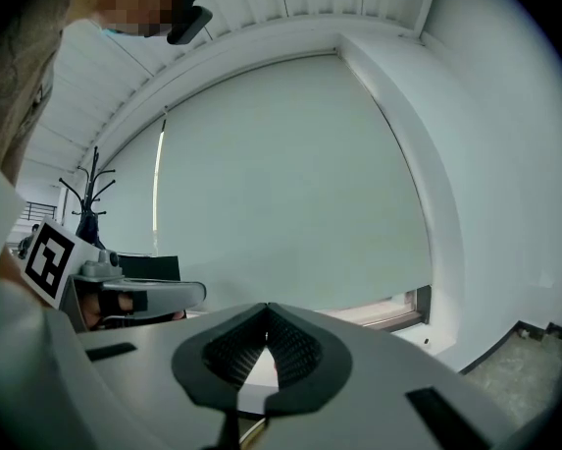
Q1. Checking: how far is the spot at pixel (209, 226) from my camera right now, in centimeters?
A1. Approximately 80.8 cm.

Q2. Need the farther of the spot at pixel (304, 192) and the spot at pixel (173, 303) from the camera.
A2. The spot at pixel (304, 192).

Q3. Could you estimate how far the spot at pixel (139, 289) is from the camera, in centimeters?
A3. Approximately 8.5 cm.

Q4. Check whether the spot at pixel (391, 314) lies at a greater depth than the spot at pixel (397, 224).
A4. Yes.

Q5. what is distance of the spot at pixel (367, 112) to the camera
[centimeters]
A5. Approximately 74.3 cm.

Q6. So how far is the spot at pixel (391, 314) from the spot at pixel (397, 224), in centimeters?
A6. Approximately 61.9 cm.

